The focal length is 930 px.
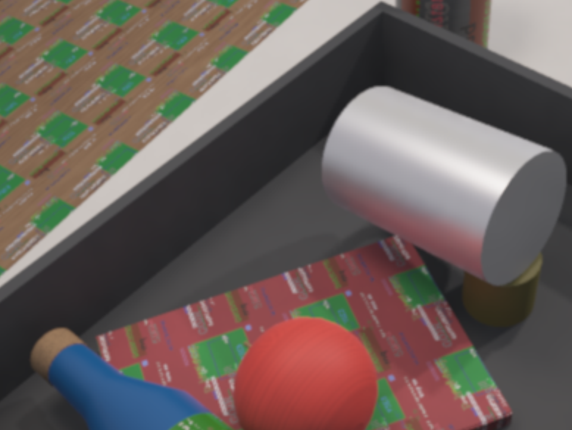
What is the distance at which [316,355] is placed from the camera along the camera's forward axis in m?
0.455

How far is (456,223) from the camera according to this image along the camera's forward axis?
1.598ft

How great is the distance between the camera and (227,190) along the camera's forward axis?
2.055ft

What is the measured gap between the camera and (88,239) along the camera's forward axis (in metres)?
0.547

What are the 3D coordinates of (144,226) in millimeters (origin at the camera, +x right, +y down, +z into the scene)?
(-89, 7, 580)

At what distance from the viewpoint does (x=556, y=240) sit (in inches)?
23.62

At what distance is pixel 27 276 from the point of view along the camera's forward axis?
52.8 cm

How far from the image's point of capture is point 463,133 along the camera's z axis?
504mm

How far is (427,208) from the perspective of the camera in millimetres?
499

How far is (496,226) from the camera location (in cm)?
48.2
